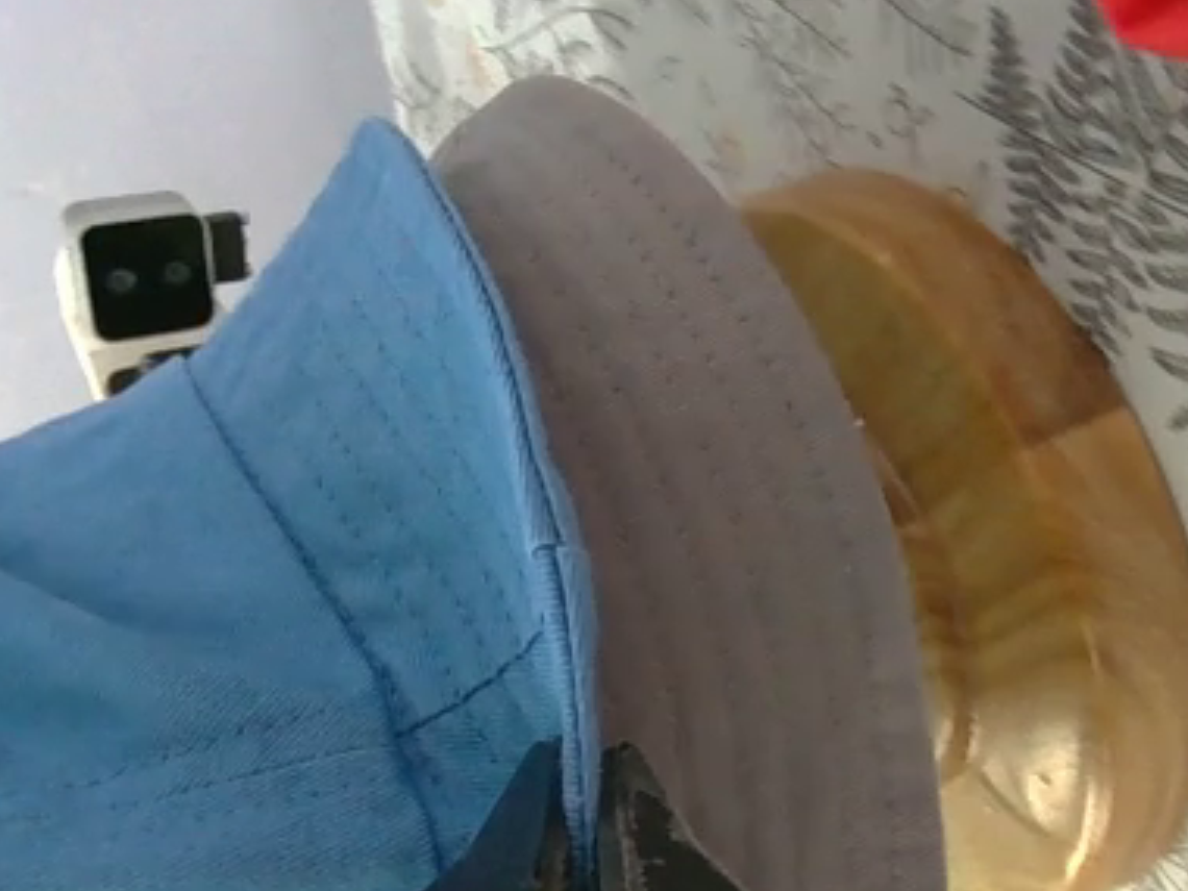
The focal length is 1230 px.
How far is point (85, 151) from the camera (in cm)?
54.7
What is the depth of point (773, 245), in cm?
21.9
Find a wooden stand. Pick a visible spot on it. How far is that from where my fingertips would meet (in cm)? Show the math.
Where the fingertips would meet: at (596, 729), depth ≈ 14.9 cm
Wooden stand: at (1039, 529), depth ≈ 18.0 cm
Forward = object depth - fingertip depth = 18.0 - 14.9 = 3.1 cm
Right of the fingertips ≈ 6.5 cm
Down from the fingertips ≈ -2.5 cm
Distance = sqrt(forward^2 + right^2 + down^2) = sqrt(3.1^2 + 6.5^2 + (-2.5)^2) = 7.6 cm
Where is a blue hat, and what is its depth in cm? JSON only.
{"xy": [311, 561], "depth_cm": 17.1}
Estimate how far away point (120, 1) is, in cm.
51.4
